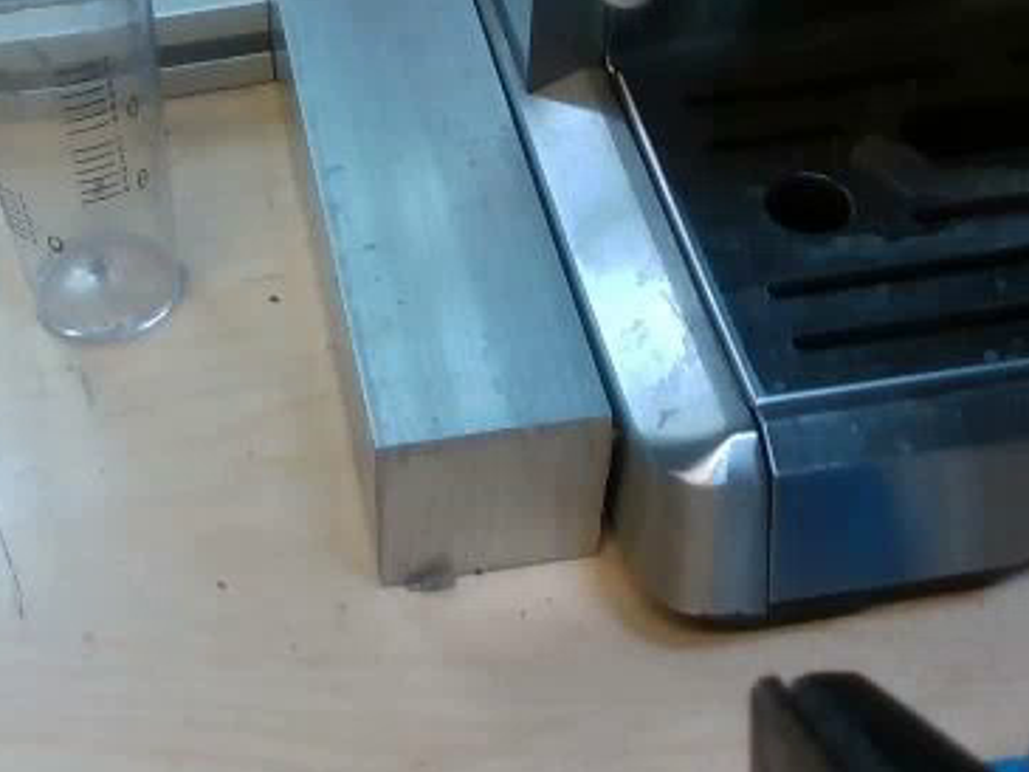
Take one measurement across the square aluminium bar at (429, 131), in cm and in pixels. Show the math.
Physical size ≈ 5.2 cm
Edge pixels: (299, 157), (509, 116)
Apparent size = √((509 − 299)² + (157 − 116)²) = 214 px
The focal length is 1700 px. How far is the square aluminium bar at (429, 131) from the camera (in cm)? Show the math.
Distance from the camera = focal length × physical size / apparent size = 1700 × 5.2 / 214 = 41.3 cm
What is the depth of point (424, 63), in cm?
43.2
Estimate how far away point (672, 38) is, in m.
0.41
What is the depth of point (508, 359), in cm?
36.7
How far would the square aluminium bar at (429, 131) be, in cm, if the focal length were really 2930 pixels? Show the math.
Distance from the camera = focal length × physical size / apparent size = 2930 × 5.2 / 214 = 71.2 cm
